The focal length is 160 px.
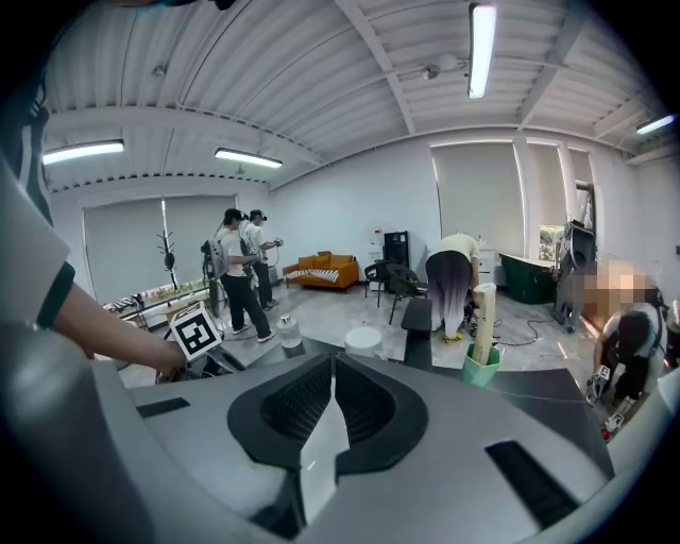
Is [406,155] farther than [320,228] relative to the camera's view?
No

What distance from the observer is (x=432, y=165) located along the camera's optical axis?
214.3cm

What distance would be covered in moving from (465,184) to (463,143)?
0.721 meters

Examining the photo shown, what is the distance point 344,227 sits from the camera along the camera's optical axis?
3.149 m

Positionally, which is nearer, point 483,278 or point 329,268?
point 483,278

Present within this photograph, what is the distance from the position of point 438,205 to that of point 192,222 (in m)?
4.690

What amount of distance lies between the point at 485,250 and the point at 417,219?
118.1 centimetres

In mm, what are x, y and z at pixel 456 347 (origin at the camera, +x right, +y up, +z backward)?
(1081, -687, -1195)

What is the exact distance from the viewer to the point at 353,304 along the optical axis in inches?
96.55

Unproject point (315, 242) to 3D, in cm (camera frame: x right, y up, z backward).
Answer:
(-52.4, 68.3, -356.9)

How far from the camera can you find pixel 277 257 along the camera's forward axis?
4127 mm

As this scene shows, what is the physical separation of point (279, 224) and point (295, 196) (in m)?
0.875

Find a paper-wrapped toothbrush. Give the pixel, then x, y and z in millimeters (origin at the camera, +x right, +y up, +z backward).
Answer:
(483, 318), at (250, -78, -214)

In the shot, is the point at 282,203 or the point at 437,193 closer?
the point at 437,193

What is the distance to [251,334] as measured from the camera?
1.914 m

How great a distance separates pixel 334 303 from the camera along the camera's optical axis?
255.8 centimetres

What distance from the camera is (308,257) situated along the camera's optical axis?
357.3cm

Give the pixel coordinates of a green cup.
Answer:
(483, 370)

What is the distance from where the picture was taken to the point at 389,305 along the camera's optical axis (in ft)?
7.387
